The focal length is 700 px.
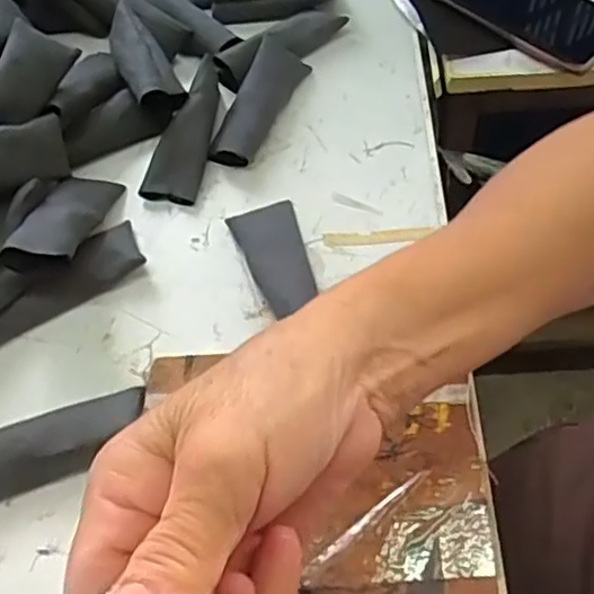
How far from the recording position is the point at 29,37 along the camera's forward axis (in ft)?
1.496

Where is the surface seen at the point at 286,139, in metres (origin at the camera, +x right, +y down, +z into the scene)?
(-0.006, -0.117, 0.497)

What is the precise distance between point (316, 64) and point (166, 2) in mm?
131

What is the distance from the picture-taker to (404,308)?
0.791ft

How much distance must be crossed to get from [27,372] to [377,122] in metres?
0.280

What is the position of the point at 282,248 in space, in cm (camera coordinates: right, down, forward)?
(-0.8, -3.4, 44.4)

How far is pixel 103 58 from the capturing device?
0.529 metres

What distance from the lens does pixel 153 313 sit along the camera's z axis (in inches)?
17.45

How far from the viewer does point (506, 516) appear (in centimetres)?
43.5

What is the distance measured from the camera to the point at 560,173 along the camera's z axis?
0.906 ft

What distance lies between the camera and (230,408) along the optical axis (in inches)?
8.04

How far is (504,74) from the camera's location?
50.0 centimetres

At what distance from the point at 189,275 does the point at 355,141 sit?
151 mm

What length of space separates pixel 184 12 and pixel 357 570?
0.413 meters

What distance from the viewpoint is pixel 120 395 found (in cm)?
40.9

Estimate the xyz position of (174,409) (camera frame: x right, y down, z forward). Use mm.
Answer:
(-34, 30, 212)
